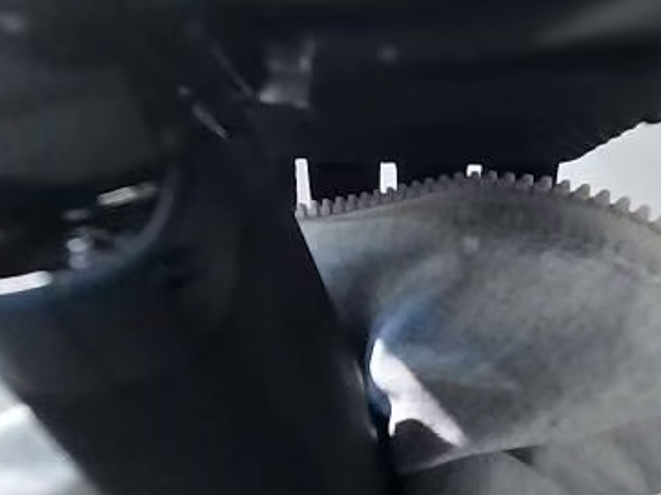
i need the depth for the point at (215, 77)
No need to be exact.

Approx. 0.06 meters

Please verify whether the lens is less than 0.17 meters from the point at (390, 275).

Yes

